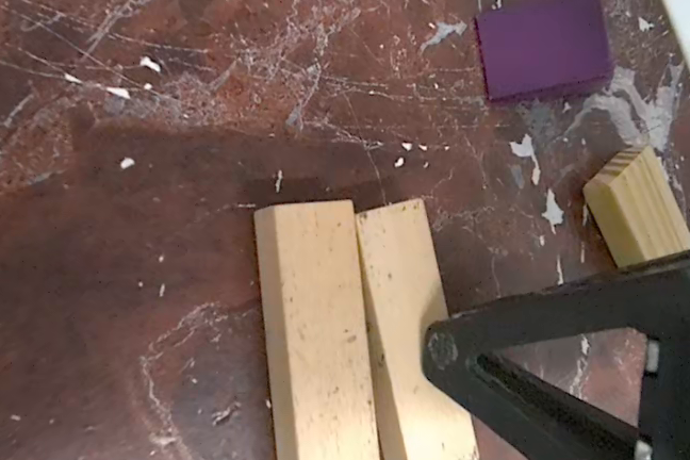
**How wide is the short purple block at [546, 53], so I know how far to open the claw? Reply in plain English.**
The physical width of the short purple block at [546, 53] comes out to 4.2 cm.

**Tell me the distance between the short purple block at [546, 53] and the pale block at [426, 426]. Reply in plain English.**
A string stretched from the short purple block at [546, 53] to the pale block at [426, 426] would measure 12.3 cm.

**Which of the pale block at [426, 426] and the short purple block at [546, 53] is at the front, depth-wise? Reply in plain English.**
Looking at the pale block at [426, 426] and the short purple block at [546, 53], the camera sits closer to the pale block.

